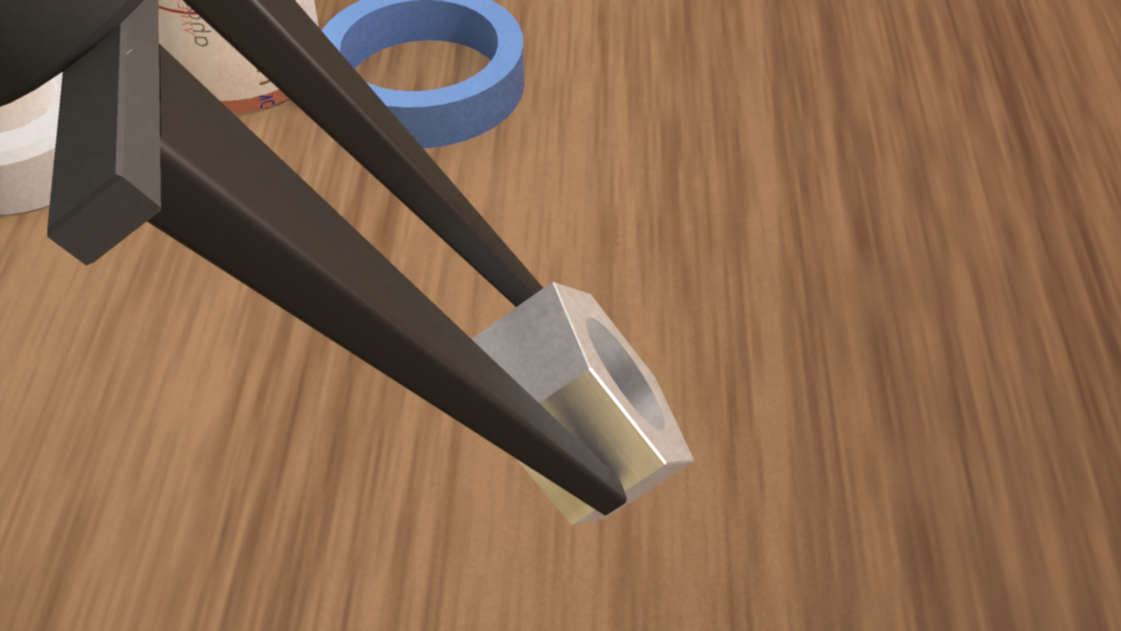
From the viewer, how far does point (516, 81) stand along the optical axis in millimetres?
642

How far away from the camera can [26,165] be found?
0.580 metres

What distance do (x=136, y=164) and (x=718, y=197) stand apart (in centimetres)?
48.3

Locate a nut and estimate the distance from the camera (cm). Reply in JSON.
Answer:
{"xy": [588, 392], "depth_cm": 22.8}

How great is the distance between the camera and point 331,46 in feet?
0.762

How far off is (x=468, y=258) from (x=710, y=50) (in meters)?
0.458

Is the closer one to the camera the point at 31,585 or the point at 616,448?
the point at 616,448

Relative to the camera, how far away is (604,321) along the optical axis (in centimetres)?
25.8

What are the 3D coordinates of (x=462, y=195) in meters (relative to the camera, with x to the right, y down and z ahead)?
(-0.018, -0.022, 0.253)

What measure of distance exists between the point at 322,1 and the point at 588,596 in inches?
15.45

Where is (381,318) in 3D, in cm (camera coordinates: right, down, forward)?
(-2.3, 0.0, 17.6)

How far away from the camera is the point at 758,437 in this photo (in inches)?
20.00

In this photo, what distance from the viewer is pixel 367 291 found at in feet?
0.574

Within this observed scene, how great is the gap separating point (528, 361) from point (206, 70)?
43.6cm

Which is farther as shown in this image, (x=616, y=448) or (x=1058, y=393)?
(x=1058, y=393)

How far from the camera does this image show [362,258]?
0.181 meters

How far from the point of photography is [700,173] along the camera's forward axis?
2.020 feet

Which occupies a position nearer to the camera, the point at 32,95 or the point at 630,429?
the point at 630,429
